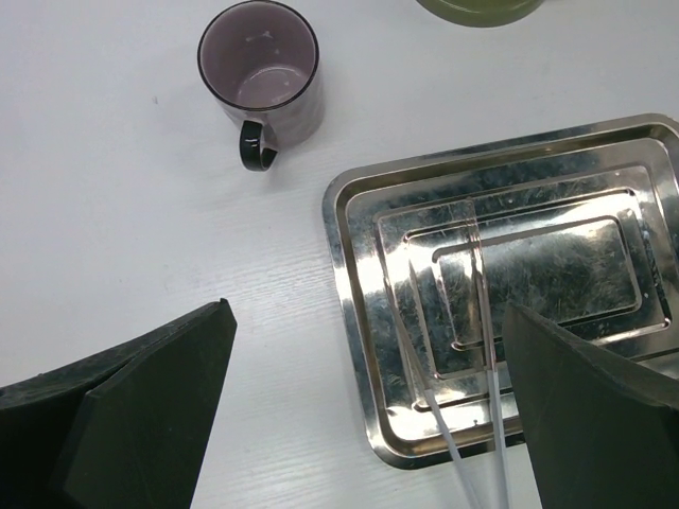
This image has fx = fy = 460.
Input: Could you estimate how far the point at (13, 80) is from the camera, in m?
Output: about 0.448 m
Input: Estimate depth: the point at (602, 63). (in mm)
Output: about 422 mm
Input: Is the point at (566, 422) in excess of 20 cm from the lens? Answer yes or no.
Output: no
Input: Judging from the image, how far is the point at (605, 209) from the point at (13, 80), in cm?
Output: about 55.3 cm
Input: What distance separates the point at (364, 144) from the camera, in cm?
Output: about 42.2 cm
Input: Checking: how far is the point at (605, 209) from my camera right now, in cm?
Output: about 39.9 cm
